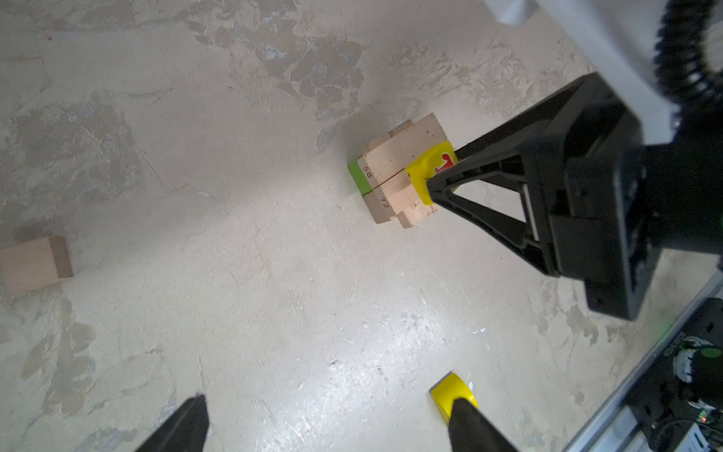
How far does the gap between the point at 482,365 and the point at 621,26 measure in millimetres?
286

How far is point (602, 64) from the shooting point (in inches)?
4.21

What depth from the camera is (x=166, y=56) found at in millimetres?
239

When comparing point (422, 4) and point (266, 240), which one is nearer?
point (266, 240)

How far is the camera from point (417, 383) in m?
0.294

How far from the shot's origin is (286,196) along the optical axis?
0.872 ft

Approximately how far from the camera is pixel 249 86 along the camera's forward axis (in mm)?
262

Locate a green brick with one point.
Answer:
[364,184]

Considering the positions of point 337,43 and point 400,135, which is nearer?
point 400,135

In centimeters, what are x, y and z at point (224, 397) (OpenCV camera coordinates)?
(-10.9, 12.6, 23.5)

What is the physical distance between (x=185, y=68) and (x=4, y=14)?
13.4 centimetres

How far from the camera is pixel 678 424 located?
37.9cm

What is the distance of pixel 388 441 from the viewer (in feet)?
0.918

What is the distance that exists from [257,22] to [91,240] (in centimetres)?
22.5

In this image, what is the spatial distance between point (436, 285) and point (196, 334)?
0.718ft

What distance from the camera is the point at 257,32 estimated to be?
0.269 m

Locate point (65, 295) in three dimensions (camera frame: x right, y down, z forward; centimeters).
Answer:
(-21.7, 4.8, 20.2)

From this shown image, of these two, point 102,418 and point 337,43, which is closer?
point 102,418
